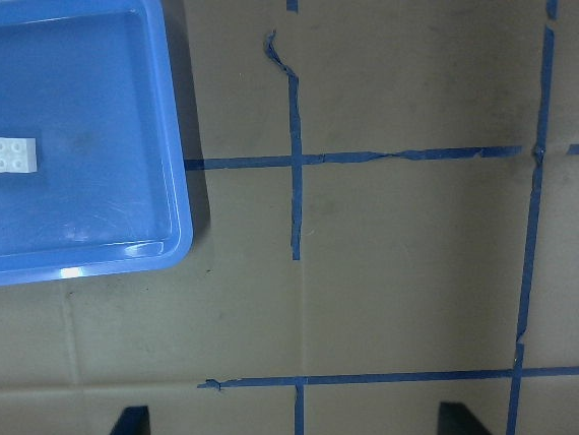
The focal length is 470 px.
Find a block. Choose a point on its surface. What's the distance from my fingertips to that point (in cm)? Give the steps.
Where the fingertips would meet: at (291, 417), depth ≈ 16.0 cm
Block: at (15, 157), depth ≈ 44.4 cm
Forward = object depth − fingertip depth = 44.4 − 16.0 = 28.4 cm
Right of the fingertips ≈ -24.2 cm
Down from the fingertips ≈ -13.9 cm
Total distance = √(forward² + right² + down²) = √(28.4² + (-24.2)² + (-13.9)²) = 39.8 cm
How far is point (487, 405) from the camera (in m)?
0.52
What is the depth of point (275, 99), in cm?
44.7
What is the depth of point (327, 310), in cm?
49.7
